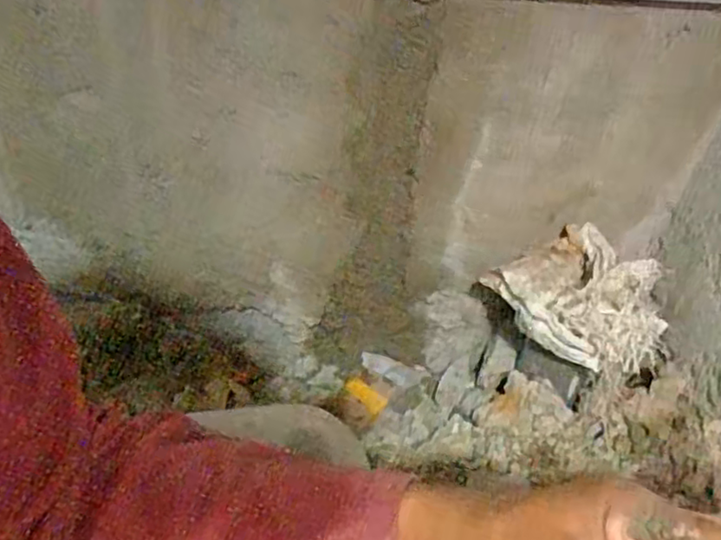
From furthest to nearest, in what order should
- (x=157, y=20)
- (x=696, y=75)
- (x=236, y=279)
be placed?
(x=236, y=279)
(x=696, y=75)
(x=157, y=20)

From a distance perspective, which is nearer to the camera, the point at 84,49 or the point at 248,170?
the point at 84,49

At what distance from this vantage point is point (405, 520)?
32.3 centimetres

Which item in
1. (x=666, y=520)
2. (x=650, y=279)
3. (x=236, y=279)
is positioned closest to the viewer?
(x=666, y=520)

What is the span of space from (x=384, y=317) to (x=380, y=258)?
0.385ft

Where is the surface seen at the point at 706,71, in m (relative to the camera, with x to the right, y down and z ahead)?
(0.387, -0.222, 0.741)

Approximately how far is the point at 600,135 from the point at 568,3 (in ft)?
0.650

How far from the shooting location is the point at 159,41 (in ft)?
2.193

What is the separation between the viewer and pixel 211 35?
26.26 inches

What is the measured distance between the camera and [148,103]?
2.351ft

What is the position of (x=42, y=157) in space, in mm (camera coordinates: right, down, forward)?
(-364, -129, 758)

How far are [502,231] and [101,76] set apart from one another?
1.777ft

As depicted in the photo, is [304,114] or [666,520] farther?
[304,114]

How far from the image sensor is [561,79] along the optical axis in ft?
2.472

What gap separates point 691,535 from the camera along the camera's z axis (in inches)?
10.43

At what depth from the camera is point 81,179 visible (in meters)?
0.782

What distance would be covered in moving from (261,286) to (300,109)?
28.3 centimetres

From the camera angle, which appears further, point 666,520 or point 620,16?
point 620,16

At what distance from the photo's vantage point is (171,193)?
812mm

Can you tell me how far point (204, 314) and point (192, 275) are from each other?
7.3cm

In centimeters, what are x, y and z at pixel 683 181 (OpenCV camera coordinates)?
(42.2, -11.6, 86.6)

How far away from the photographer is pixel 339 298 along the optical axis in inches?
37.94

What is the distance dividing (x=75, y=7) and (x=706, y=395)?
0.836m
